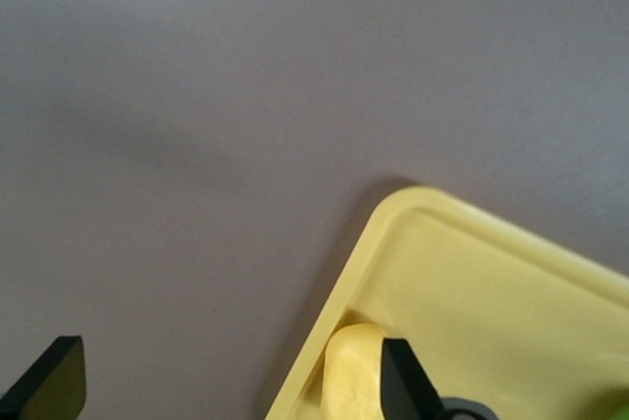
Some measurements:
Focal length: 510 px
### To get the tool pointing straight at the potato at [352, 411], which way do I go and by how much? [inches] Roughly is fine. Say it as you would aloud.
right three inches, then down five inches

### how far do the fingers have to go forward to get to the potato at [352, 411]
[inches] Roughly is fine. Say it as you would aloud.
eight inches

